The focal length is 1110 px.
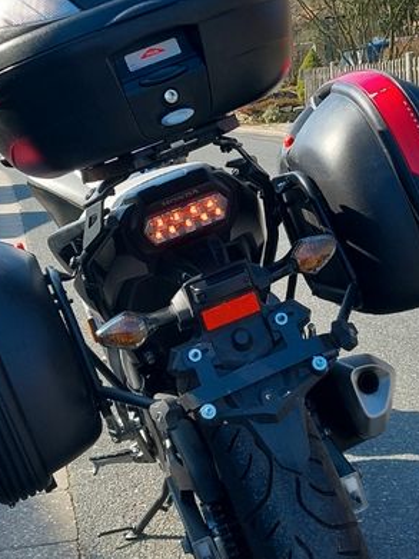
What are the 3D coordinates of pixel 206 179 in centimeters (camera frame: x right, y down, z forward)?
(-1, -23, 253)

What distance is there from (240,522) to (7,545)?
1.61 meters

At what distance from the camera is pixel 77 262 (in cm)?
263

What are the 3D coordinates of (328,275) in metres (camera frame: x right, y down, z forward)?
(0.29, -0.01, 2.69)

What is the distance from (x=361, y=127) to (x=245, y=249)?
40 cm

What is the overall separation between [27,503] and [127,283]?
1.65 meters

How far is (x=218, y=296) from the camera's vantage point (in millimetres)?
2366

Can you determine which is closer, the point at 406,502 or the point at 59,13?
the point at 59,13

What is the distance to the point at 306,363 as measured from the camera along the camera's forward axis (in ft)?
7.63

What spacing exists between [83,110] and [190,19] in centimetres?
31

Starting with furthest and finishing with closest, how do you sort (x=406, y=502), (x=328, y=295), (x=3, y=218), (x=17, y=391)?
(x=3, y=218) > (x=406, y=502) > (x=328, y=295) > (x=17, y=391)

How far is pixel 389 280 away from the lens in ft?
8.54

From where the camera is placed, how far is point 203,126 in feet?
8.73

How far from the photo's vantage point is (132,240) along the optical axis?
2548 millimetres

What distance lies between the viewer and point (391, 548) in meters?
3.23

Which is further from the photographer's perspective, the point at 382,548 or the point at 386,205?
the point at 382,548

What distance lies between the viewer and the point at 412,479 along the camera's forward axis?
3.74 metres

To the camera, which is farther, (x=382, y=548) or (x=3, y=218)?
(x=3, y=218)

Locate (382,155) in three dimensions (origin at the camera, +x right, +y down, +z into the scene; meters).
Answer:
(0.40, -0.29, 2.57)

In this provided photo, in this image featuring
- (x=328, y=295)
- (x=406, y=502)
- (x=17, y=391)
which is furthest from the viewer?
(x=406, y=502)

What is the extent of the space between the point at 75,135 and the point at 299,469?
903 mm

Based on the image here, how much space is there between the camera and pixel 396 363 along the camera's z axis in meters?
5.22

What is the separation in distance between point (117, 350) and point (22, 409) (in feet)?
1.72
